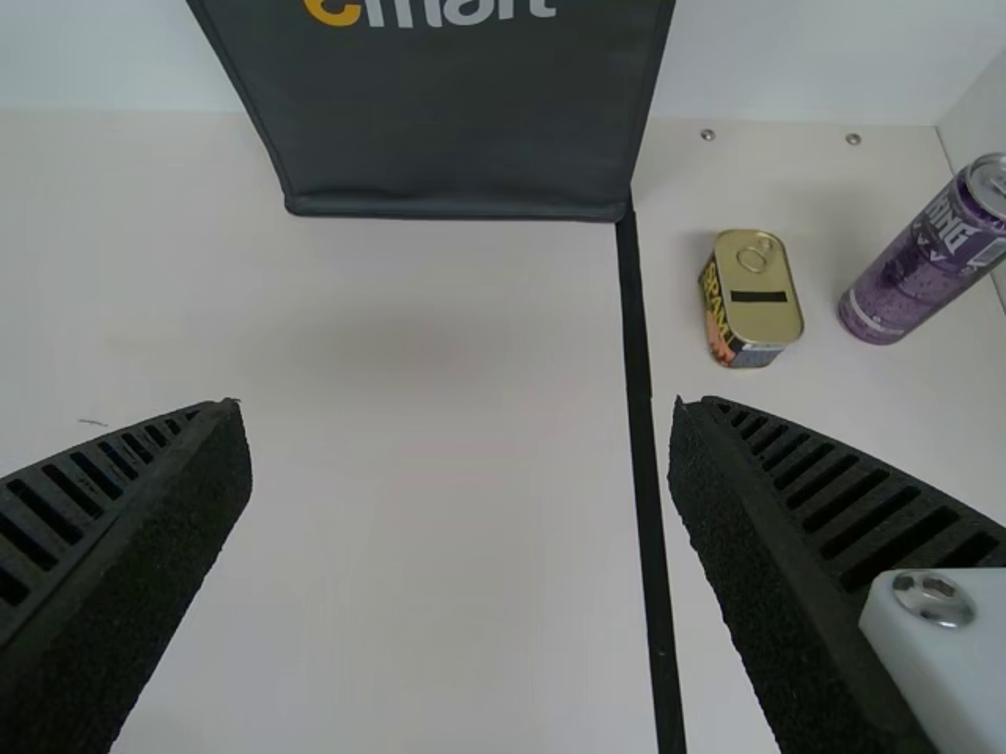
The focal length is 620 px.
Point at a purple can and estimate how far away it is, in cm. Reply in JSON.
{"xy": [928, 258], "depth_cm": 41.0}
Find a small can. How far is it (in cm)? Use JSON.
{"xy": [753, 299], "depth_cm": 46.0}
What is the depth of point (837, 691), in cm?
6.1
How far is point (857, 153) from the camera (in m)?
0.581
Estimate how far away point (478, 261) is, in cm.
52.0
